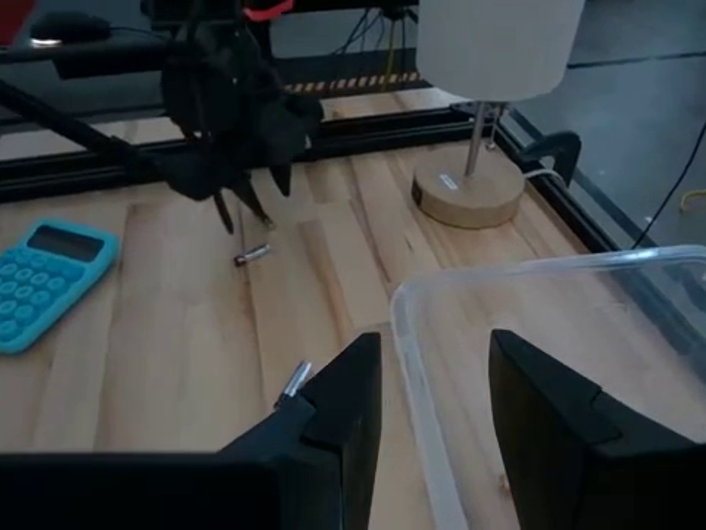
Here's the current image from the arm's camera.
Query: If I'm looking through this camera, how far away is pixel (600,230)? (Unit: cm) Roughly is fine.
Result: 54 cm
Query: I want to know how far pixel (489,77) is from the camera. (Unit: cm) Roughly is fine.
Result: 46 cm
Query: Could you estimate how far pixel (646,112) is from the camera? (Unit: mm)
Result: 2600 mm
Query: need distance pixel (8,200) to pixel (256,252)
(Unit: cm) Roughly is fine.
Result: 34 cm
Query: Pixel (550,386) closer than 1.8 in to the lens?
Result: no
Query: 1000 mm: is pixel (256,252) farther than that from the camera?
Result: no
